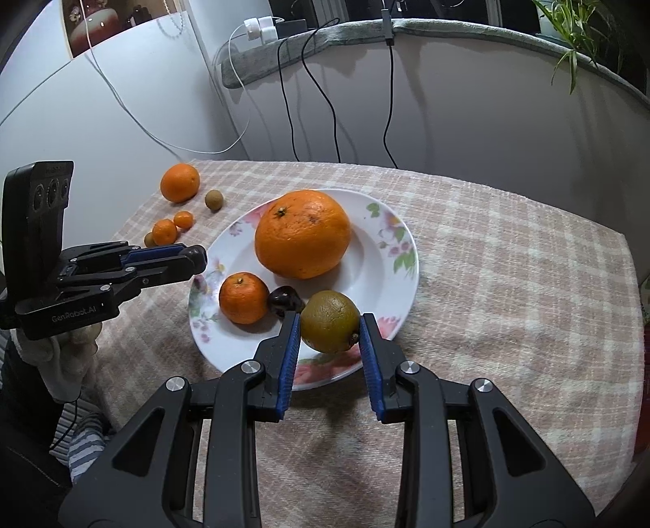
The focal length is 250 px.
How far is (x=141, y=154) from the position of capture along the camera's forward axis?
1.302 ft

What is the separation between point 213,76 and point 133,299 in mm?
561

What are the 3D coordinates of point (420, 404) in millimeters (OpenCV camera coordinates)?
(27, 43, 60)

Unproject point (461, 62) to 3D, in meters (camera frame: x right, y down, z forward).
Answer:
(0.206, -0.296, 0.254)

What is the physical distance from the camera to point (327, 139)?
50.6cm

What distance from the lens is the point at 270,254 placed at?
0.171m

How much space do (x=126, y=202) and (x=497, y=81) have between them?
0.718 m

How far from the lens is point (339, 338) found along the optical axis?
11.4 cm

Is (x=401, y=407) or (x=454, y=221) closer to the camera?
(x=401, y=407)

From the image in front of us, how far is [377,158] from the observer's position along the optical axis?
0.485m

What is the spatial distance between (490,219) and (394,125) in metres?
0.290

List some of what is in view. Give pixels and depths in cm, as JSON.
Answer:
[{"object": "greenish-brown round fruit", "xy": [330, 321], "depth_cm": 11.4}, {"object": "small mandarin", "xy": [243, 297], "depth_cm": 16.5}, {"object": "checked tablecloth", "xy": [508, 260], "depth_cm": 17.5}]

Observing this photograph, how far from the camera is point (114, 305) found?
4.18 inches

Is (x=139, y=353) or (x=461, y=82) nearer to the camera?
(x=139, y=353)

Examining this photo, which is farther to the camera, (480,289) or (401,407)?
(480,289)

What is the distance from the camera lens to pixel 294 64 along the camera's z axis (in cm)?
38.3

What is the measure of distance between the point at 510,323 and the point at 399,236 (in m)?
0.108

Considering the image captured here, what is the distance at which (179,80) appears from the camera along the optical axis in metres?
0.399
